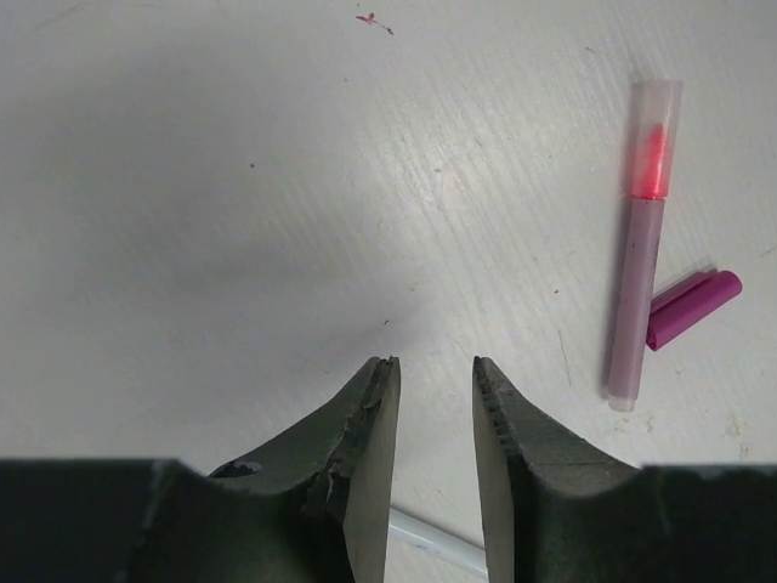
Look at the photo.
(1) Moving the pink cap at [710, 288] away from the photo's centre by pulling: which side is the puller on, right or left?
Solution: Right.
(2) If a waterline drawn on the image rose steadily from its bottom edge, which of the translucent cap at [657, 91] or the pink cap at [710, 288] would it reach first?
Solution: The pink cap.
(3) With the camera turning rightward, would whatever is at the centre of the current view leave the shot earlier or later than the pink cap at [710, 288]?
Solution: Earlier.
